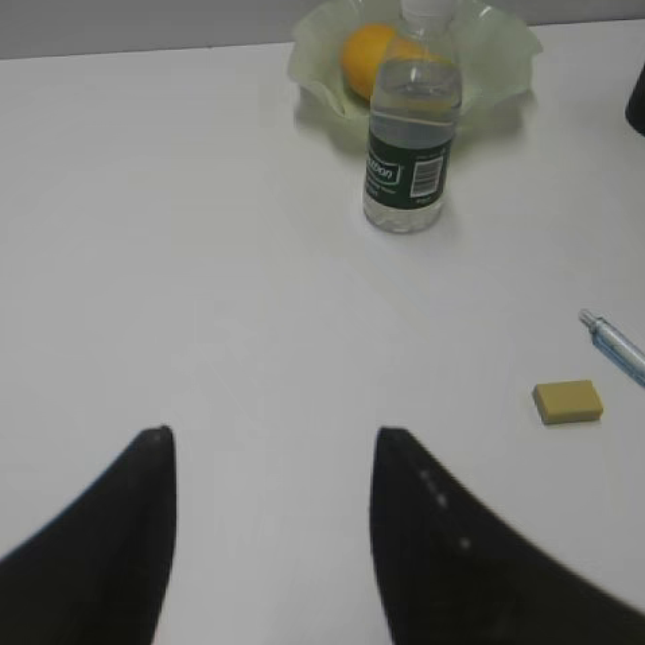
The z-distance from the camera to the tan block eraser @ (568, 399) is 38.2 centimeters.
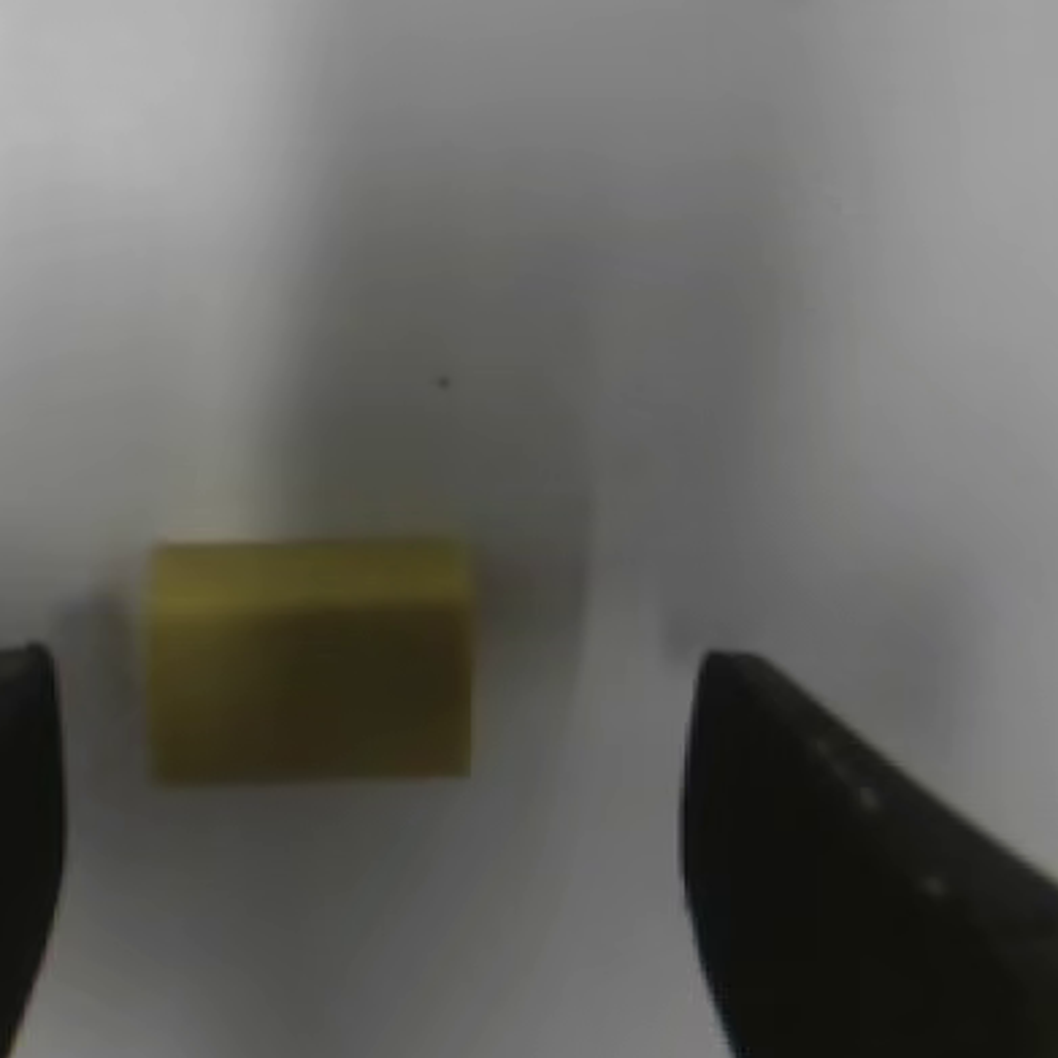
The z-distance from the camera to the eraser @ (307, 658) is 12.5 centimeters.
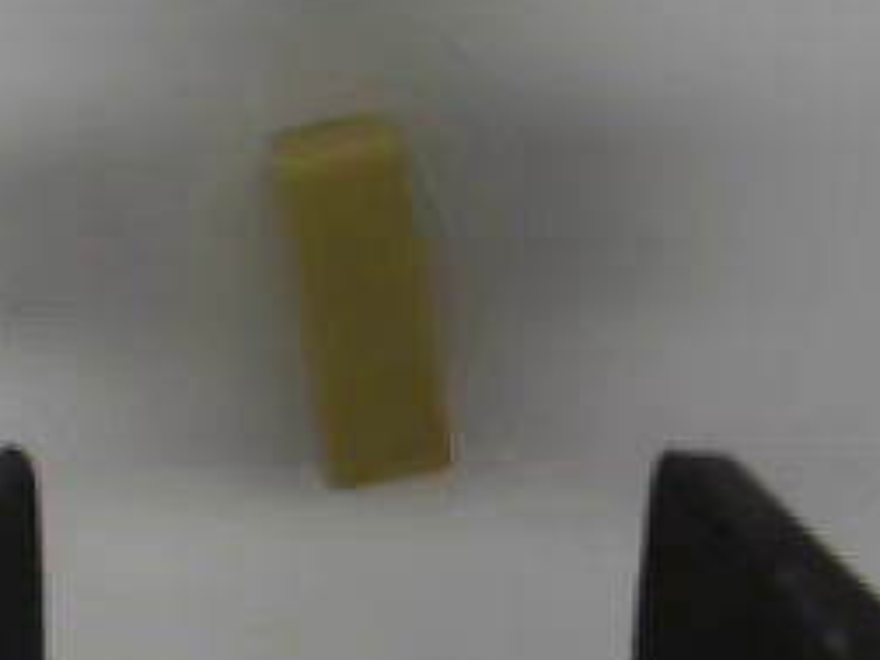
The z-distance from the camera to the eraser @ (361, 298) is 16.3 centimeters.
